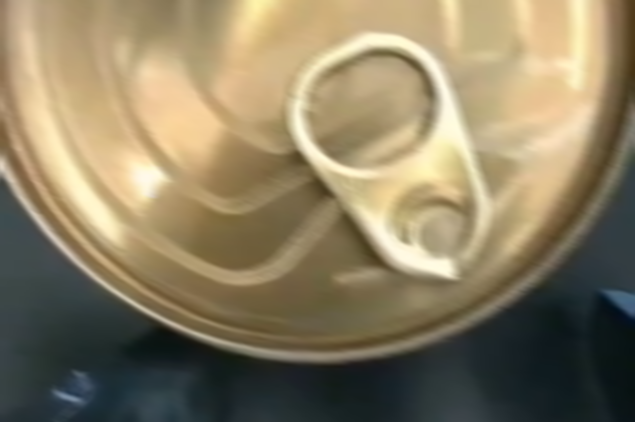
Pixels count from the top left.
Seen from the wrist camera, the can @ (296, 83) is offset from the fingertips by 2.1 centimetres to the left.
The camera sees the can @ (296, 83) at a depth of 8.9 centimetres.
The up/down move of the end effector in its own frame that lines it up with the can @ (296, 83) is 4.2 centimetres up.
